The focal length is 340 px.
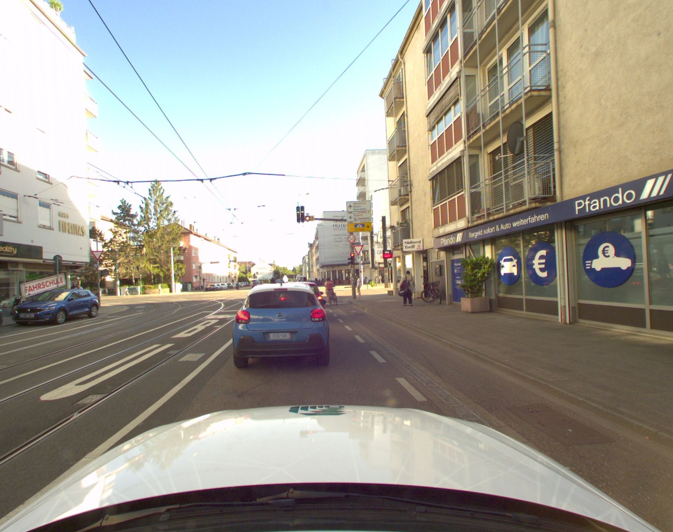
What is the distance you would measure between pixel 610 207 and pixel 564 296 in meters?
2.50

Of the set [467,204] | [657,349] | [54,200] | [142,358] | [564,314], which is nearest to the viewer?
[657,349]

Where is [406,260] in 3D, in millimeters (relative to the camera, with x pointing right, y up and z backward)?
(4277, 327, -21463)

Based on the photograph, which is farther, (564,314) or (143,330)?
(143,330)

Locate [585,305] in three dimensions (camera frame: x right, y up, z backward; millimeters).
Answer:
(5760, -922, -8303)

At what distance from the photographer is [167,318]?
1436cm

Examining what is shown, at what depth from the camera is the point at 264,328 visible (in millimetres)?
5550

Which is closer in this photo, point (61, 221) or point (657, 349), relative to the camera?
point (657, 349)

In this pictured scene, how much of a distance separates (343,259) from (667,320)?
6838 cm

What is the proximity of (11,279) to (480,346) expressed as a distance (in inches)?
966

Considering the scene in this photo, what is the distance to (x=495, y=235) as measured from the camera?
38.3 ft

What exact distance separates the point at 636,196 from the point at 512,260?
459 centimetres

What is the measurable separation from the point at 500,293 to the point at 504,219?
8.68 feet

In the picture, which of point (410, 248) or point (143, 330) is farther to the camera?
point (410, 248)

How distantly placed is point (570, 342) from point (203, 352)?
727cm

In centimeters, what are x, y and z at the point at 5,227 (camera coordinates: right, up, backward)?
(-1693, 193, -1611)

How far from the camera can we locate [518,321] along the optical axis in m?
9.32

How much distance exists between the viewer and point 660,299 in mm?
6679

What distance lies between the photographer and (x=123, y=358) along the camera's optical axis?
21.7ft

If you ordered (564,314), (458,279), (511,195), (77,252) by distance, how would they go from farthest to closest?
(77,252), (458,279), (511,195), (564,314)

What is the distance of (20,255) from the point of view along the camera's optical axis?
55.8 ft

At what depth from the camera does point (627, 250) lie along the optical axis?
7274mm

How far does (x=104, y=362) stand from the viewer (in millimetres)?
6295
